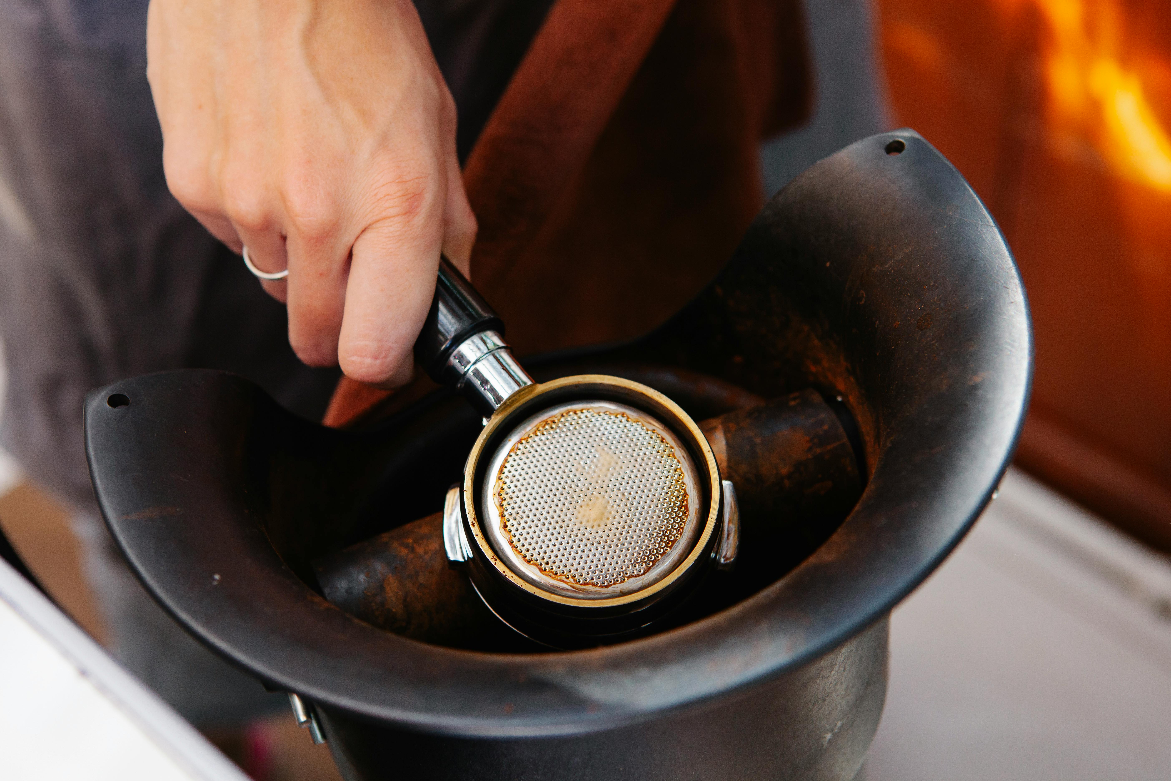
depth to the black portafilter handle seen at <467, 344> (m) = 0.395
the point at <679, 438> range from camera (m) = 0.385
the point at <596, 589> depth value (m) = 0.357
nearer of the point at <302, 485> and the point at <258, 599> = point at <258, 599>
